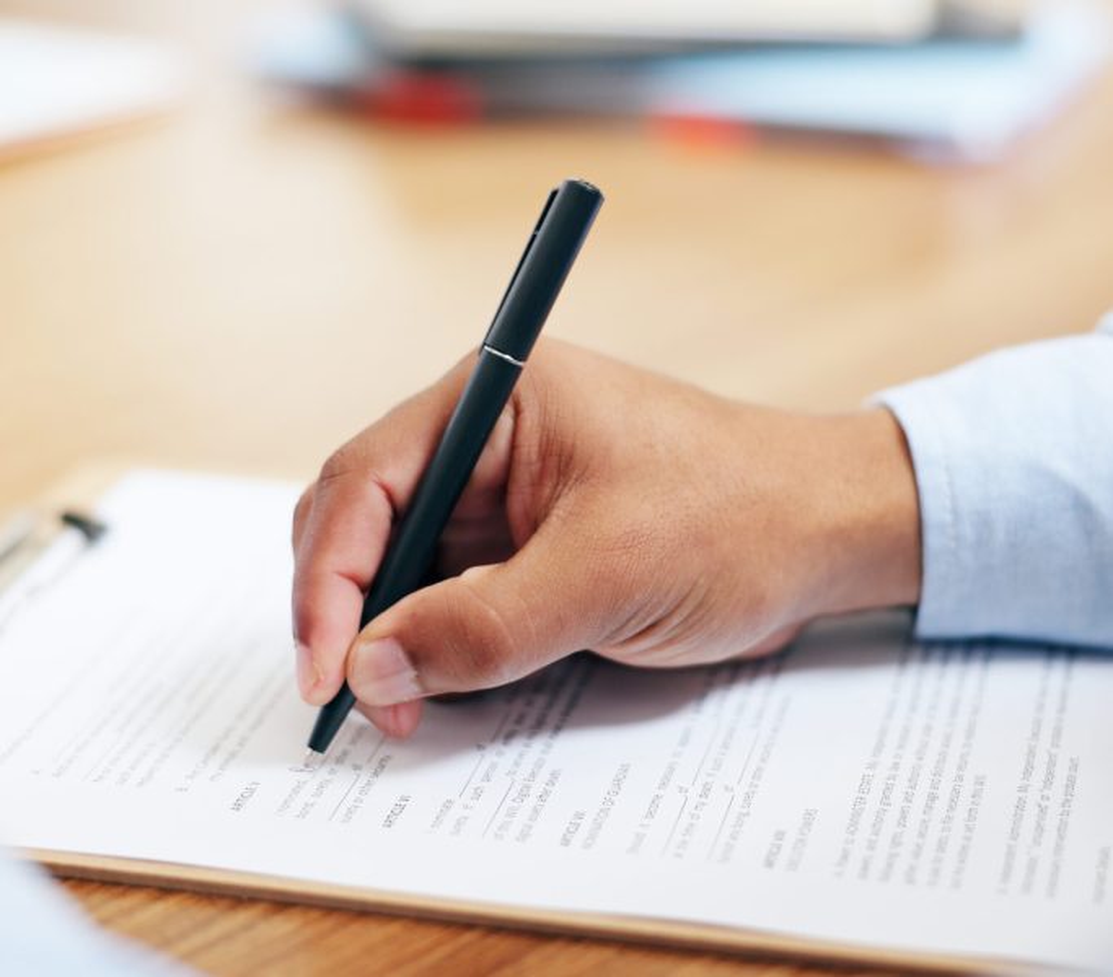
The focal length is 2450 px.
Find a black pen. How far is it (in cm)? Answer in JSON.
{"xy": [476, 414], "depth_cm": 51.9}
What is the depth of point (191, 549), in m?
0.609
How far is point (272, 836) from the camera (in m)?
0.487
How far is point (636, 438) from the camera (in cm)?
52.5
